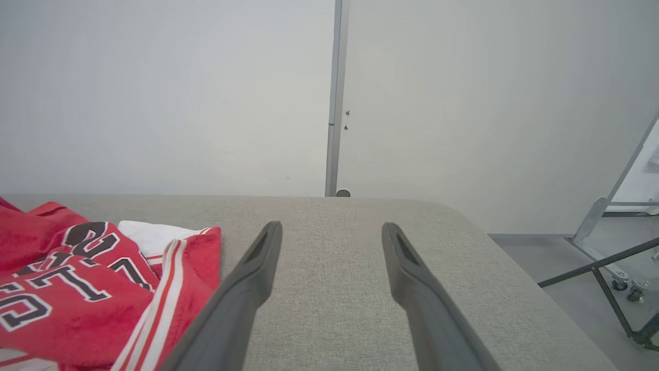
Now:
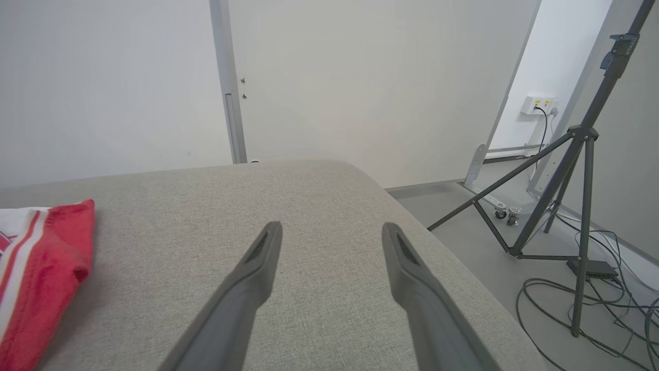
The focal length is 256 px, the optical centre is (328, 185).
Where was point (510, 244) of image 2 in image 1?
[636, 328]
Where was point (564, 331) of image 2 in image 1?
out of view
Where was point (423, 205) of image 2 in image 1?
[520, 259]
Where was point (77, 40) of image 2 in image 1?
[212, 71]
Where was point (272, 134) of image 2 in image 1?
[364, 166]
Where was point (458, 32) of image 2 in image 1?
[589, 69]
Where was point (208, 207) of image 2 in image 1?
[321, 249]
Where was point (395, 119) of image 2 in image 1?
[500, 160]
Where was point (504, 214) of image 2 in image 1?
[625, 286]
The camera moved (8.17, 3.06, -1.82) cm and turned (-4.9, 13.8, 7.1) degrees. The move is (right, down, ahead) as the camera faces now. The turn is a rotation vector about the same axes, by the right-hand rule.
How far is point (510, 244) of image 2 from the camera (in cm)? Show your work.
Same point in image 1: (636, 328)
Lens distortion: too large to triangulate
Depth by eye ≈ 98.3 cm
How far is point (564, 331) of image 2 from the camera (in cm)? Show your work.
Same point in image 1: out of view, so can't triangulate
Depth by eye ≈ 65.7 cm
